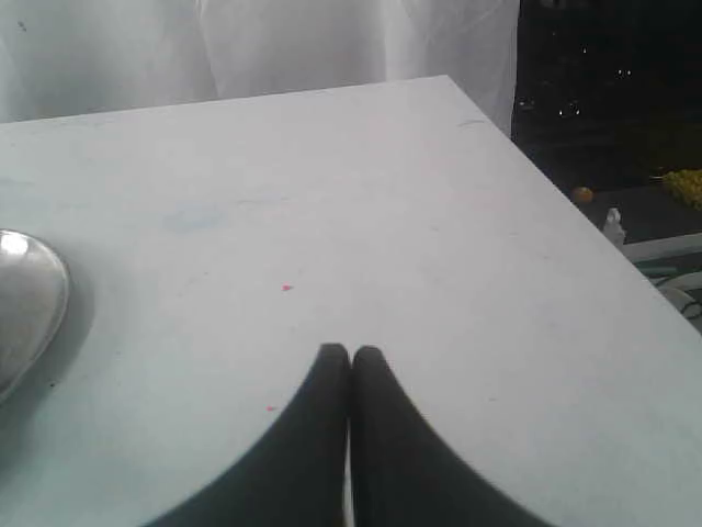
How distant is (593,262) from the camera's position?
37.9 centimetres

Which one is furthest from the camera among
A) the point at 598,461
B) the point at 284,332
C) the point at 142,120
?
the point at 142,120

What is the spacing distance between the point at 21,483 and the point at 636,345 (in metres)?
0.341

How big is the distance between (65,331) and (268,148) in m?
0.291

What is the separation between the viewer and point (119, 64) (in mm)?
703

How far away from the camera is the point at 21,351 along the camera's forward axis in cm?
35.0

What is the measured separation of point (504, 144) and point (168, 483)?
0.422 m

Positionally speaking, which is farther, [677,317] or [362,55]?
[362,55]

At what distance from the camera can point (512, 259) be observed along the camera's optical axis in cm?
38.9

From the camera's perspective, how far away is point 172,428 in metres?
0.298

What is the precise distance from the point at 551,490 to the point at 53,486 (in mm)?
243

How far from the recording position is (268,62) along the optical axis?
72.8cm

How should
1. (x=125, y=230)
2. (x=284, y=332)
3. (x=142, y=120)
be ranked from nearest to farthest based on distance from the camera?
(x=284, y=332)
(x=125, y=230)
(x=142, y=120)

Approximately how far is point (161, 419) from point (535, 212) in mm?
312

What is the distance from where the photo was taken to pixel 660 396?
0.285 meters

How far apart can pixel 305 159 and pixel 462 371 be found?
313 mm

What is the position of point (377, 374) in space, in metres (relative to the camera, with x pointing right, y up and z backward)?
(0.005, -0.023, -0.091)

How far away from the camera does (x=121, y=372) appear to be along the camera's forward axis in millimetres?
336

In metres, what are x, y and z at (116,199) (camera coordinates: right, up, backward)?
(-0.225, 0.037, -0.525)

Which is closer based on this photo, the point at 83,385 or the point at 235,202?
the point at 83,385

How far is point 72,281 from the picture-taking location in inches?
16.46

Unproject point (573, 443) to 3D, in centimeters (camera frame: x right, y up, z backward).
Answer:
(11.0, -10.1, -26.8)

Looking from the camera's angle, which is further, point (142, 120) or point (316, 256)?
point (142, 120)
